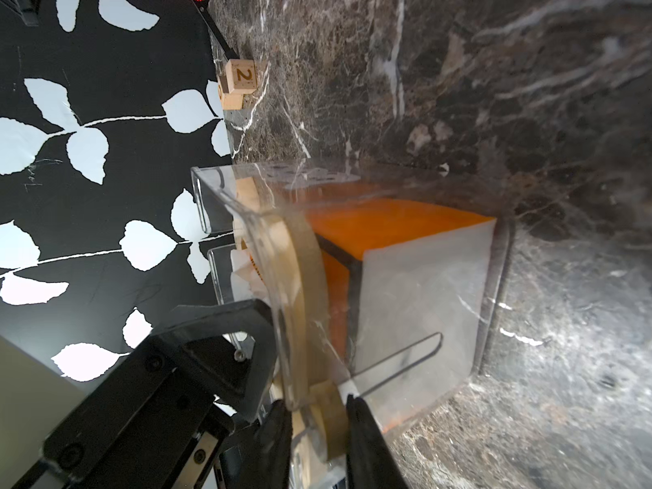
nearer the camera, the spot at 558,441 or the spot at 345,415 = the spot at 345,415
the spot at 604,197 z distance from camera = 9 centimeters
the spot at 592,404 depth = 11 centimeters
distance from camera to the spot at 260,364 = 11 centimeters
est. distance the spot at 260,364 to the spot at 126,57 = 63 centimeters
